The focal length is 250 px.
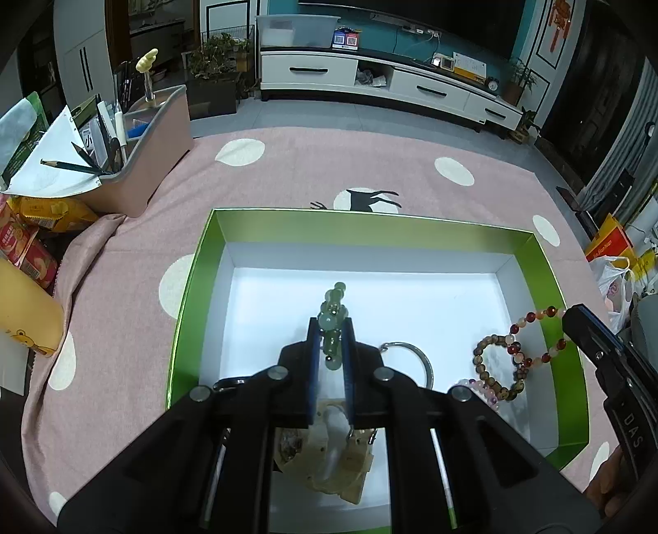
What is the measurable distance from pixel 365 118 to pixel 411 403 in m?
1.59

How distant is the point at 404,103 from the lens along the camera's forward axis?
1.45 meters

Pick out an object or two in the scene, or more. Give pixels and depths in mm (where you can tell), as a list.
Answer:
- yellow bottle (25, 312)
- green box (198, 288): 132 mm
- silver bangle (415, 357)
- plastic bag (617, 279)
- brown bead bracelet (494, 366)
- green bead bracelet (333, 304)

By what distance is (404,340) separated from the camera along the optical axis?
189mm

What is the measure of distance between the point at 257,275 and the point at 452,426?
18.3 centimetres

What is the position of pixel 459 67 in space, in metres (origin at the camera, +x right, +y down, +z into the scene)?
(1.013, -1.496, 1.323)

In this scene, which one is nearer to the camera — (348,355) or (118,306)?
(348,355)

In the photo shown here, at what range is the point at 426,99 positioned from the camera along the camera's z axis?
1.39 metres

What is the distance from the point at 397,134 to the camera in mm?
1295

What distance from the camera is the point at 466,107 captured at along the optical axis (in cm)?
139.9

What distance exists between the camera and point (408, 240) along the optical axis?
18.4 cm

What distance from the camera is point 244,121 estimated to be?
1226mm

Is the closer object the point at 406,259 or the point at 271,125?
the point at 406,259

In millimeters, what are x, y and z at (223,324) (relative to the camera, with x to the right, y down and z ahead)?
(-79, 48, 176)

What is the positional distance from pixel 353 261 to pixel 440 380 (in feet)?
0.40

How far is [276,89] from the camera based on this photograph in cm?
132.3

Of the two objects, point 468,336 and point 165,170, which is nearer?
point 468,336

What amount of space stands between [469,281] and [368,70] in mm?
1675
